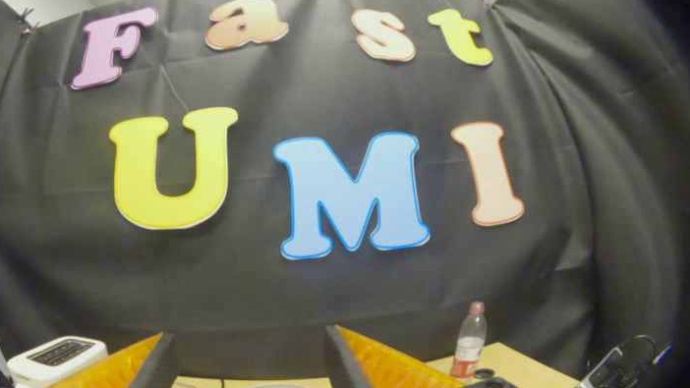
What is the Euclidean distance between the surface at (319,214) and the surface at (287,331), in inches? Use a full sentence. The actual distance between the surface at (319,214) and the surface at (287,331) is close to 13.2 inches.
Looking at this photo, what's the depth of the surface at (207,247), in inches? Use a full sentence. The surface at (207,247) appears at a camera distance of 26.8 inches.
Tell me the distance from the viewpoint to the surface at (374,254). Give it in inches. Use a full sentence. From the look of it, the surface at (374,254) is 30.0 inches from the camera.
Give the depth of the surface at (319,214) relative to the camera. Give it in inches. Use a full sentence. In camera coordinates, the surface at (319,214) has a depth of 30.0 inches.
